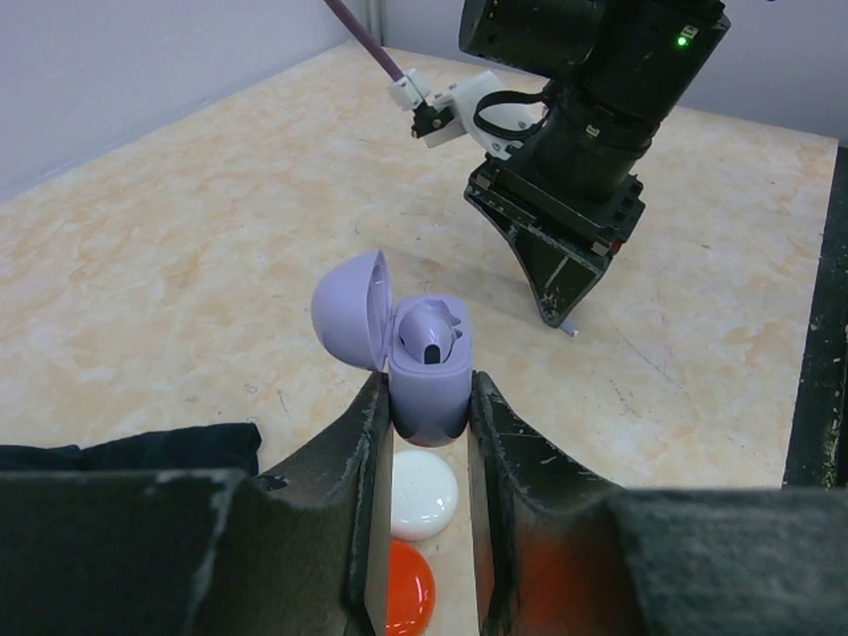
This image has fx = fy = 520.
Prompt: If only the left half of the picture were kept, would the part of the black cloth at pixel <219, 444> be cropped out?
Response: no

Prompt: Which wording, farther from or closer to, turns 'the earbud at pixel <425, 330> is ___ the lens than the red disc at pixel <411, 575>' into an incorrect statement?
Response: farther from

